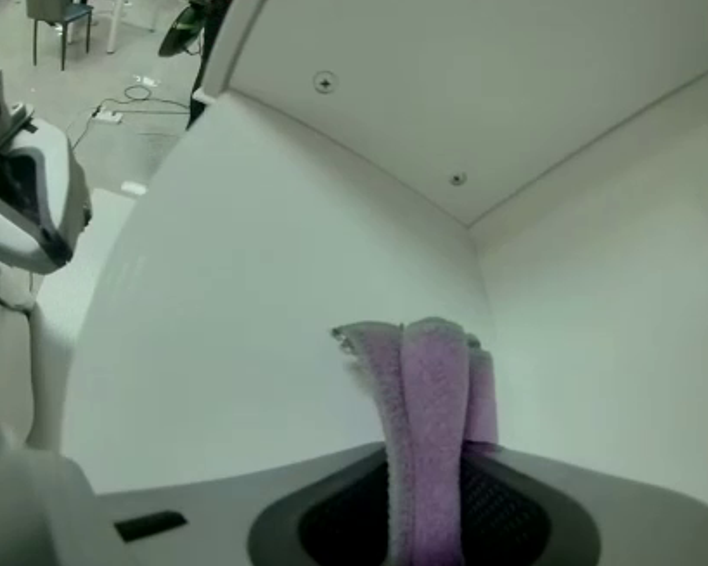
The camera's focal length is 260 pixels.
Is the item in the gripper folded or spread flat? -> Folded
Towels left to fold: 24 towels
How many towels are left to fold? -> There are 24 towels left to fold.
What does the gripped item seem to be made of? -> It seems to be made of soft, fuzzy fabric.
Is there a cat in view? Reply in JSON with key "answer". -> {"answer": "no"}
Need to know if the cloth near (433,393) is further from the camera than pixel (405,99). Reply YES or NO. -> NO.
